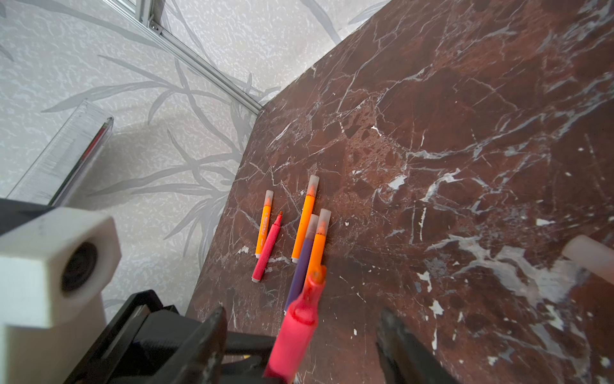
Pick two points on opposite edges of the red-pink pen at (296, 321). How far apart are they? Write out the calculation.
True size ≈ 1.5 cm
Edges: (284, 317), (315, 329)
Size in pixels = √((315 − 284)² + (329 − 317)²) = 33 px
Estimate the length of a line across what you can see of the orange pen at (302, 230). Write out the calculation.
True size ≈ 13.3 cm
Edges: (295, 262), (315, 175)
Size in pixels = √((315 − 295)² + (262 − 175)²) = 89 px
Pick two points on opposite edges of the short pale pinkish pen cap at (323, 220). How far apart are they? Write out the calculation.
True size ≈ 3.4 cm
Edges: (321, 234), (326, 209)
Size in pixels = √((326 − 321)² + (234 − 209)²) = 25 px
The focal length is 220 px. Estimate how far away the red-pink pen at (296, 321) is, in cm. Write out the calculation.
Distance = focal length × true size ÷ size in pixels = 220 × 1.5 ÷ 33 = 10.0 cm
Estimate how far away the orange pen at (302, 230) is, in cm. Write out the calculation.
Distance = focal length × true size ÷ size in pixels = 220 × 13.3 ÷ 89 = 32.9 cm
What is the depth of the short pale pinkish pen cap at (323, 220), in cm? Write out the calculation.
Distance = focal length × true size ÷ size in pixels = 220 × 3.4 ÷ 25 = 29.9 cm
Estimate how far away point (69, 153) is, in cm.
43.6
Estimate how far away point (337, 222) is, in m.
0.296
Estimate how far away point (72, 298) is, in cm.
7.9
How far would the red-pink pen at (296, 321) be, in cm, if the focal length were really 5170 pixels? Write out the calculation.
Distance = focal length × true size ÷ size in pixels = 5170 × 1.5 ÷ 33 = 235.0 cm
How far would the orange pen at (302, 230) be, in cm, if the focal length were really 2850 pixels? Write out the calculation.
Distance = focal length × true size ÷ size in pixels = 2850 × 13.3 ÷ 89 = 425.9 cm
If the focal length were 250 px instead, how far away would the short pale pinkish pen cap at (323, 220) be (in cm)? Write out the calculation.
Distance = focal length × true size ÷ size in pixels = 250 × 3.4 ÷ 25 = 34.0 cm
